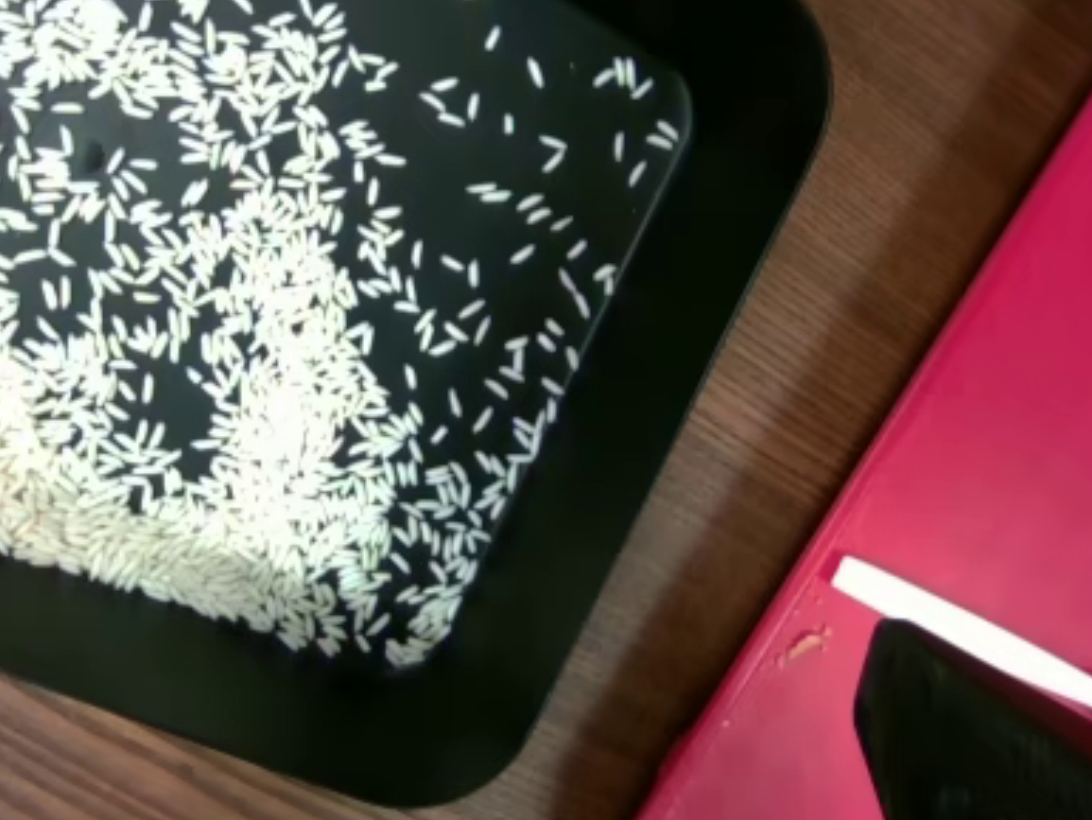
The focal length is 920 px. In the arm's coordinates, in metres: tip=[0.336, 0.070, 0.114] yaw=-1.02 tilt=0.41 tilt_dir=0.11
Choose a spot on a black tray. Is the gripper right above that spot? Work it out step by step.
Black tray: pixel (761, 86)
Where the gripper would land: (319, 442)
Offset right in the picture: about 0.095 m
Offset up in the picture: about 0.082 m
Picture right, in the arm's axes = (cos(yaw), sin(yaw)) = (cos(-1.02), sin(-1.02)) = (0.523, -0.852)
Picture up, in the arm's axes = (-sin(yaw), cos(yaw)) = (0.852, 0.523)
Move = offset right * picture right + offset up * picture up = 0.095 * (0.523, -0.852) + 0.082 * (0.852, 0.523) = (0.120, -0.038) m
Target = tip + move = (0.336, 0.070) + (0.120, -0.038) = (0.456, 0.032) m
Length of the move = sqrt(0.120^2 + (-0.038)^2) = 0.126 m
Lined up (within 0.02 m)? 0.126 >= 0.02, so no
